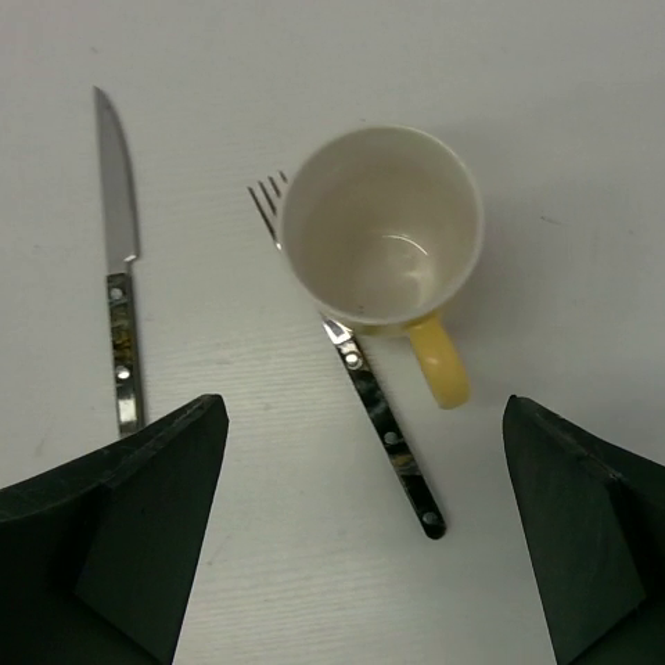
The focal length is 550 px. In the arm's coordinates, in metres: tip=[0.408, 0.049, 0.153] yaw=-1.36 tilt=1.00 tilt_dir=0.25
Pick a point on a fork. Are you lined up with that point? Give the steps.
Fork: at (394, 444)
Spot straight below the gripper: (383, 407)
Error right in the picture ~ 0.005 m
Error up in the picture ~ -0.019 m
Picture right, in the arm's axes = (cos(yaw), sin(yaw)) = (cos(-1.36), sin(-1.36)) = (0.209, -0.978)
Picture up, in the arm's axes = (-sin(yaw), cos(yaw)) = (0.978, 0.209)
Move = error right * picture right + error up * picture up = 0.005 * (0.209, -0.978) + (-0.019) * (0.978, 0.209) = (-0.018, -0.009) m
Target = tip + move = (0.408, 0.049) + (-0.018, -0.009) = (0.390, 0.040) m
Length of the move = sqrt((-0.018)**2 + (-0.009)**2) = 0.02012 m
Lined up (within 0.02 m)? 0.02012 >= 0.02, so no
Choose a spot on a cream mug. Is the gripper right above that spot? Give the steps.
Cream mug: at (387, 230)
Spot straight below the gripper: (383, 407)
Error right in the picture ~ 0.003 m
Error up in the picture ~ 0.096 m
Picture right, in the arm's axes = (cos(yaw), sin(yaw)) = (cos(-1.36), sin(-1.36)) = (0.209, -0.978)
Picture up, in the arm's axes = (-sin(yaw), cos(yaw)) = (0.978, 0.209)
Move = error right * picture right + error up * picture up = 0.003 * (0.209, -0.978) + 0.096 * (0.978, 0.209) = (0.095, 0.017) m
Target = tip + move = (0.408, 0.049) + (0.095, 0.017) = (0.503, 0.066) m
Length of the move = sqrt(0.095**2 + 0.017**2) = 0.097 m
Lined up (within 0.02 m)? 0.097 >= 0.02, so no
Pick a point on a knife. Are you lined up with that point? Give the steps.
Knife: at (121, 279)
Spot straight below the gripper: (383, 407)
Error right in the picture ~ -0.153 m
Error up in the picture ~ 0.075 m
Picture right, in the arm's axes = (cos(yaw), sin(yaw)) = (cos(-1.36), sin(-1.36)) = (0.209, -0.978)
Picture up, in the arm's axes = (-sin(yaw), cos(yaw)) = (0.978, 0.209)
Move = error right * picture right + error up * picture up = -0.153 * (0.209, -0.978) + 0.075 * (0.978, 0.209) = (0.041, 0.165) m
Target = tip + move = (0.408, 0.049) + (0.041, 0.165) = (0.449, 0.214) m
Length of the move = sqrt(0.041**2 + 0.165**2) = 0.170 m
Lined up (within 0.02 m)? 0.170 >= 0.02, so no
